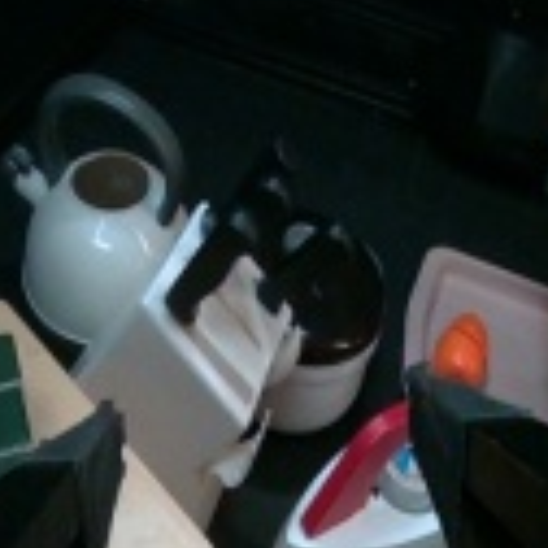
Estimate how far from the lens the spot at pixel x=371, y=519 is. (Unit: centimetres)
Answer: 34.8
Hey, which is nearer the camera, the spot at pixel x=145, y=537 or the spot at pixel x=389, y=215?
Answer: spot at pixel x=145, y=537
Find the distance between the spot at pixel x=310, y=102 and the camera. (Unit: centimetres)
Answer: 62.1
please estimate depth for the spot at pixel x=6, y=215
(Unit: centimetres)
Answer: 48.5
Say the depth of the spot at pixel x=115, y=250. (Unit: centimetres)
Answer: 39.3
Depth estimate for the spot at pixel x=511, y=132, please. (Unit: centimetres)
Answer: 56.0
